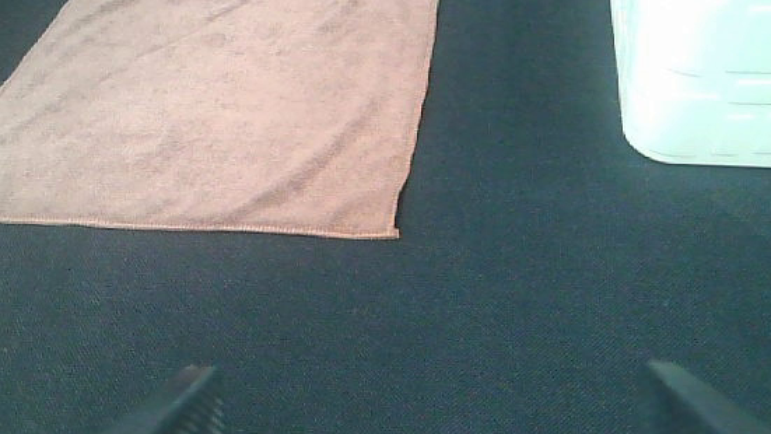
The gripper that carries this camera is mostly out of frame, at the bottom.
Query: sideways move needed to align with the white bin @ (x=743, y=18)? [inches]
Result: right: 6.9
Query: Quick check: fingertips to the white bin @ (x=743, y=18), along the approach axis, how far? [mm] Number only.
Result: 286
